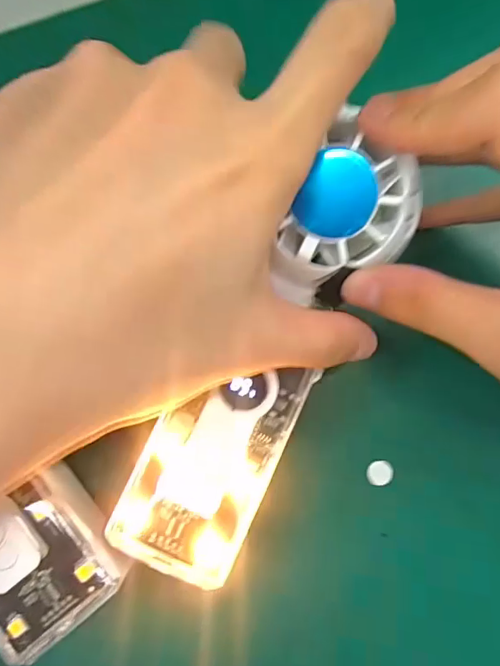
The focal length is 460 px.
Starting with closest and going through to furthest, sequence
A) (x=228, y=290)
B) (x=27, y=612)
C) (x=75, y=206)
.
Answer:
(x=75, y=206) < (x=228, y=290) < (x=27, y=612)

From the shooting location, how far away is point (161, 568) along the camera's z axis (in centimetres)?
15.5

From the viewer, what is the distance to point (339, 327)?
147 mm

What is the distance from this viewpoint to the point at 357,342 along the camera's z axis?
6.05 inches

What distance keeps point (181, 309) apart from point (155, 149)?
0.117ft

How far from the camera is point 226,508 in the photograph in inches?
6.14

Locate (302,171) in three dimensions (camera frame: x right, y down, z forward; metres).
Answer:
(0.014, -0.042, 0.119)

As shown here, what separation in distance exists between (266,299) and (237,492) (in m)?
0.072

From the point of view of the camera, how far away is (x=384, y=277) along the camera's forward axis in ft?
0.478

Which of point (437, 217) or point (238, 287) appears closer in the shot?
point (238, 287)

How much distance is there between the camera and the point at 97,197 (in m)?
0.095

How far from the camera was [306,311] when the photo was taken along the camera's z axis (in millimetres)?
139

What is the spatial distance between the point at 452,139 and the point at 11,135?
107 millimetres

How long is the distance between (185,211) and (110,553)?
0.122 meters

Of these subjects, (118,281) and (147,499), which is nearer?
(118,281)

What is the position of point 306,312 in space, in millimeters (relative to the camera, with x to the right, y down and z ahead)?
(17, -6, 139)

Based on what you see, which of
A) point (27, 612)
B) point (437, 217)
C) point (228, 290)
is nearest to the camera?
point (228, 290)

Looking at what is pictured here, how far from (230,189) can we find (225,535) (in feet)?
0.373

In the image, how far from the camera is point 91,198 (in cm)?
9.4

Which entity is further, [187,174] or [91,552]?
[91,552]

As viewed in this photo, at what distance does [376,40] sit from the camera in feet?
0.401

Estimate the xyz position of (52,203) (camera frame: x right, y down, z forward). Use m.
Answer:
(-0.039, -0.026, 0.091)
